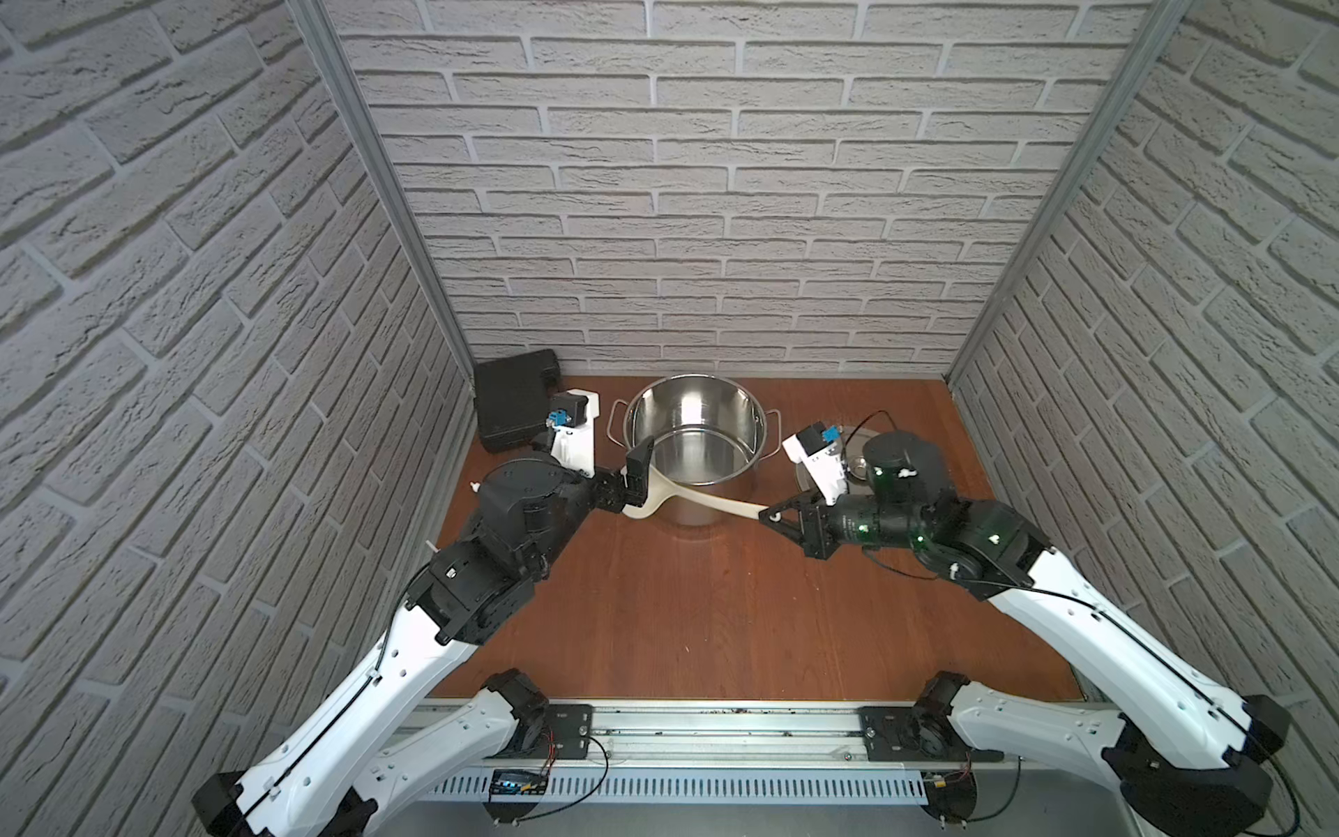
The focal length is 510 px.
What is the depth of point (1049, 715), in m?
0.548
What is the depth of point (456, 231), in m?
0.979
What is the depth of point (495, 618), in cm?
44.8
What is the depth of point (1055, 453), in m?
0.927
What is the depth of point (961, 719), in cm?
62.4
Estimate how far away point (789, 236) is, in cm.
99.6
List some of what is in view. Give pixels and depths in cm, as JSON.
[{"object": "black plastic tool case", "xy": [508, 384], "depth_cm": 113.4}]
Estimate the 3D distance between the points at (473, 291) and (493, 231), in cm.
17.2
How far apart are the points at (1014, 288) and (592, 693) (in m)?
1.105
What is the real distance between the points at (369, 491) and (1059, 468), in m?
1.225
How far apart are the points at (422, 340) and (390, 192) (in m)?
0.283
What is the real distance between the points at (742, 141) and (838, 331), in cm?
49.7
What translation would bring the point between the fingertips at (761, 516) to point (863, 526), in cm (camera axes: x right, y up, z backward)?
9.4, 0.8, 10.4
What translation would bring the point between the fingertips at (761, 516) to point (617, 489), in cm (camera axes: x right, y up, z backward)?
-17.2, 4.7, 9.3
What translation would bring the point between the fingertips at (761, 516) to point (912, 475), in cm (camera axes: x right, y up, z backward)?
11.7, 7.0, 17.3
